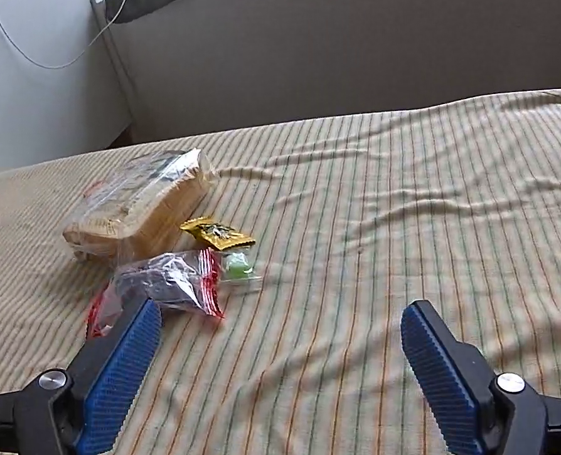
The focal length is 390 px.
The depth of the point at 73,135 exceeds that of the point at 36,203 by 326 millimeters.
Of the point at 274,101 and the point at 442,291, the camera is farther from the point at 274,101.
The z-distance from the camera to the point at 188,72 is 780 millimeters.
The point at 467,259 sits 200 millimeters from the camera.
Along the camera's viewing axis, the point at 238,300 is 217 millimeters out.
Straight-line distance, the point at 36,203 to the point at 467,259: 421 millimeters.
